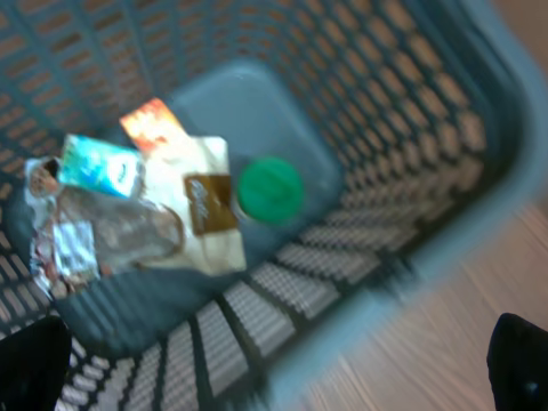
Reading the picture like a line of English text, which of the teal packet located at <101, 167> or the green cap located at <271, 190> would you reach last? the green cap
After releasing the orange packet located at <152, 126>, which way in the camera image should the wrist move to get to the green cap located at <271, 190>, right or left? right
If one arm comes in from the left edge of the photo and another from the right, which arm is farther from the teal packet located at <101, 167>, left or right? right
